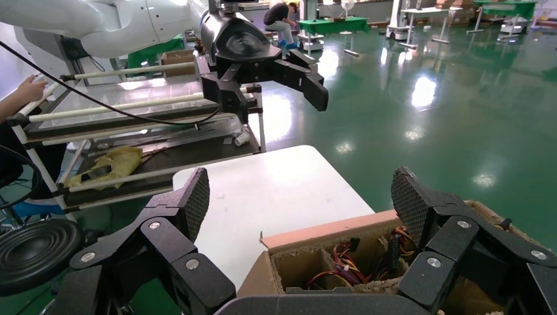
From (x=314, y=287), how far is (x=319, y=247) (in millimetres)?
61

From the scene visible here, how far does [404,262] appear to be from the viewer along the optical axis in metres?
0.43

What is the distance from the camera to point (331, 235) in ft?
1.51

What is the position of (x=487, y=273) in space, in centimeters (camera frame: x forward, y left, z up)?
(9.2, -6.7, -3.7)

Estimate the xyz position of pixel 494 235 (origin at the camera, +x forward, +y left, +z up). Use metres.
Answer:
(0.093, -0.070, -0.025)

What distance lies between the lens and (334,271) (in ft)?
1.37

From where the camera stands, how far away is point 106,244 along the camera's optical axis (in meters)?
0.09

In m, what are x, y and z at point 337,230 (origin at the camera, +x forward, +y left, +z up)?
(0.469, -0.093, -0.115)

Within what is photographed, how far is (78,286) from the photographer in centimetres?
7.4

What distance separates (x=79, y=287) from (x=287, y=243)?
1.291 ft

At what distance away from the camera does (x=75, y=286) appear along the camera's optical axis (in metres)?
0.07

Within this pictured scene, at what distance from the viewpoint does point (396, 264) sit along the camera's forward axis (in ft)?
1.41

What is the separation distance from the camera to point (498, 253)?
3.58 inches

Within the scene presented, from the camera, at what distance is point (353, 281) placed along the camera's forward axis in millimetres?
407
